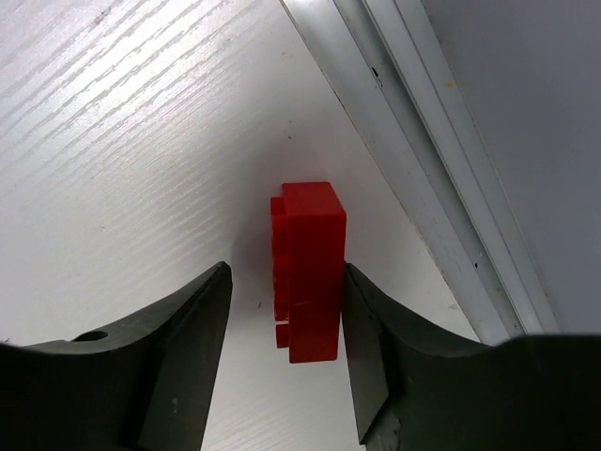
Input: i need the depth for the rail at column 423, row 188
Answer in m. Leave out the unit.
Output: 0.158
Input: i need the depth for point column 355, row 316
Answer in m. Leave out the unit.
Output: 0.108
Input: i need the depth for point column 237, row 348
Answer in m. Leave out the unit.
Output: 0.178
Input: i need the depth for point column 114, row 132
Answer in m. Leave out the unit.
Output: 0.128
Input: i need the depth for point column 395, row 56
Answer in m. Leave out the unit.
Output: 0.134
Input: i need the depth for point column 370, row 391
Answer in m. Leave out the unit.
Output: 0.085
